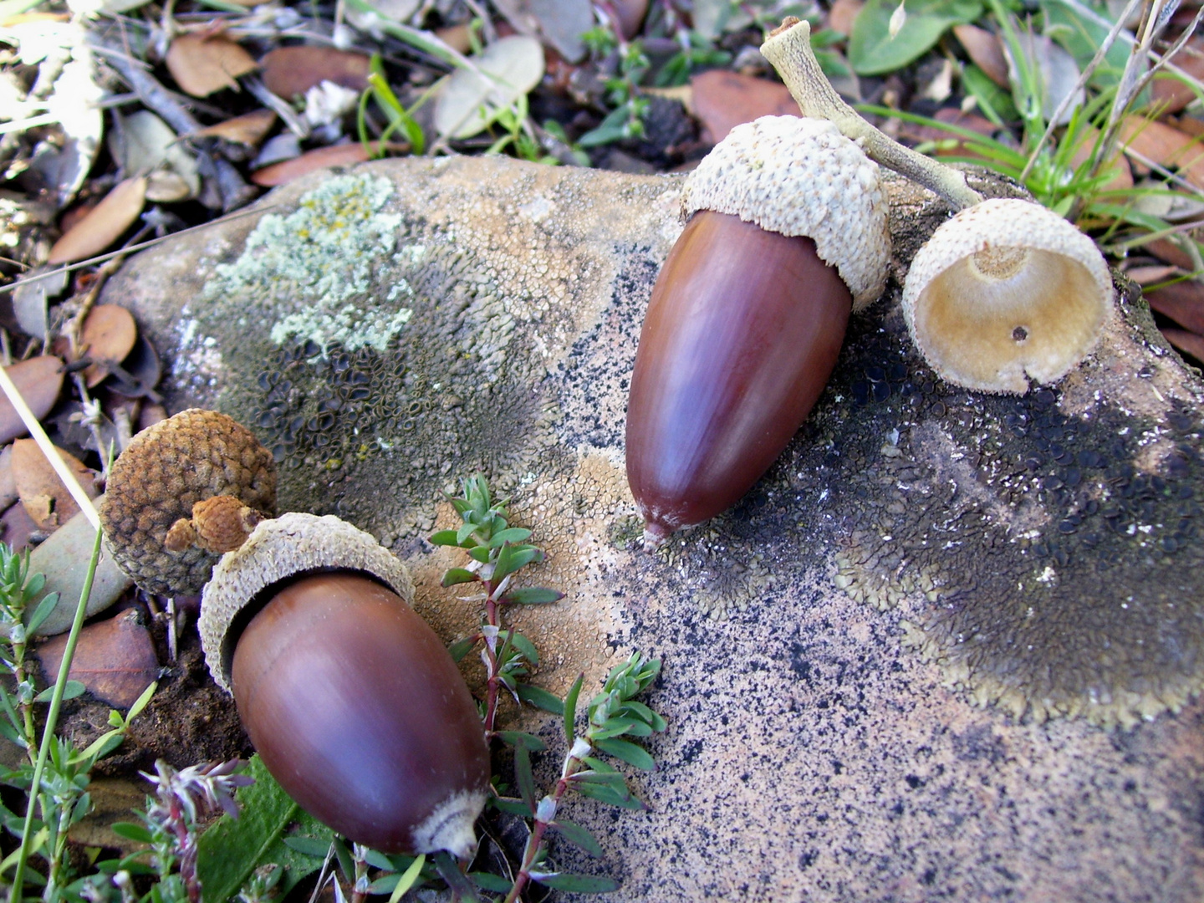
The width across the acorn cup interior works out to 0.7 in.
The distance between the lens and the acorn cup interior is 4.1 in.
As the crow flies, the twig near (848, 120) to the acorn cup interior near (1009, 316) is 0.9 in.
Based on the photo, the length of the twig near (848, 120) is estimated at 1.0 in.
